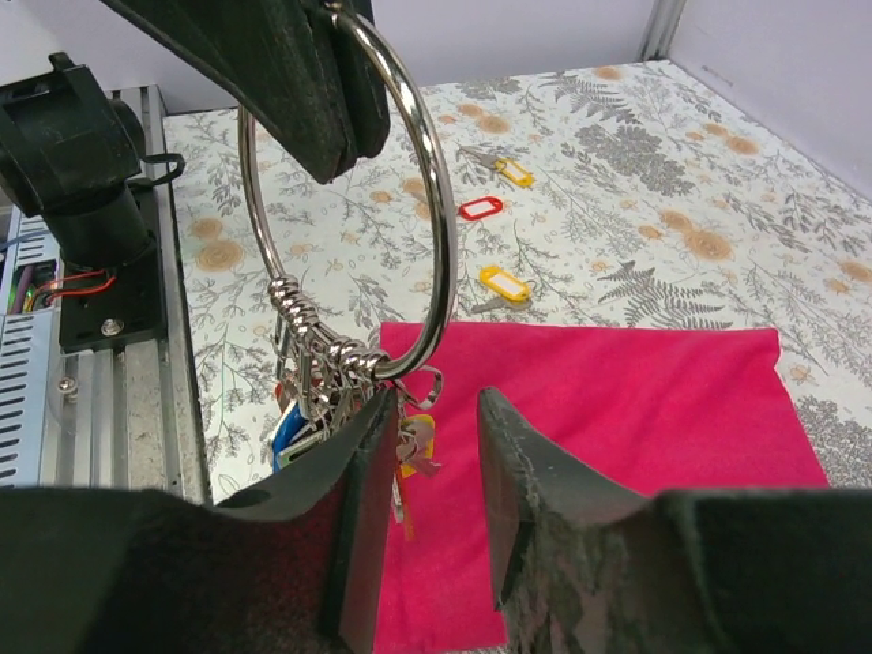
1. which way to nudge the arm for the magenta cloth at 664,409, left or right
Right
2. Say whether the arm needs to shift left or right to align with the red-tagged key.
Right
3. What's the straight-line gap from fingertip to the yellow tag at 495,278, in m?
0.316 m
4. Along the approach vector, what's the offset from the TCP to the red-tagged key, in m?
0.351 m
